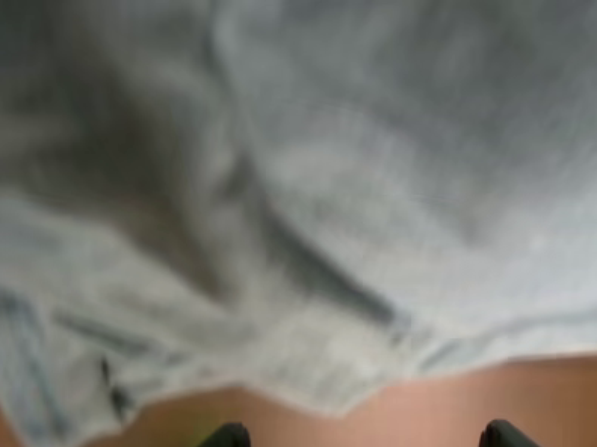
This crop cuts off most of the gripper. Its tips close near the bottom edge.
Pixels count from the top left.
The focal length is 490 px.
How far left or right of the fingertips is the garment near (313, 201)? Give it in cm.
left 1.3 cm
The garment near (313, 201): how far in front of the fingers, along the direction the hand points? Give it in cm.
5.7 cm
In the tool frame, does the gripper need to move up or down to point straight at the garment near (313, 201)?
up
